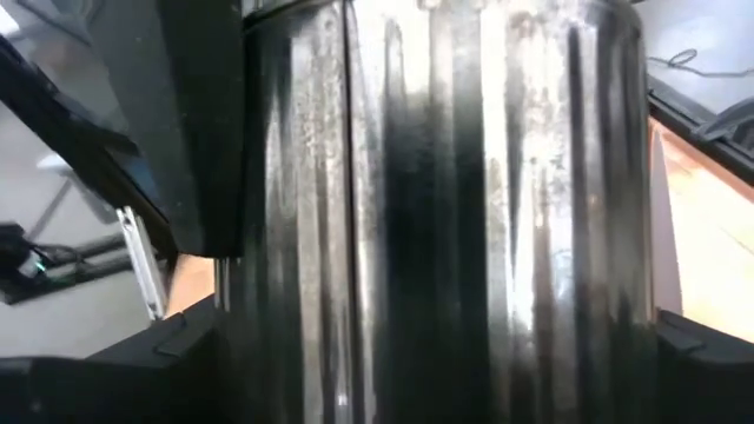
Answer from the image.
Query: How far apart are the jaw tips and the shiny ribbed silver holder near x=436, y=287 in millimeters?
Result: Around 55 millimeters
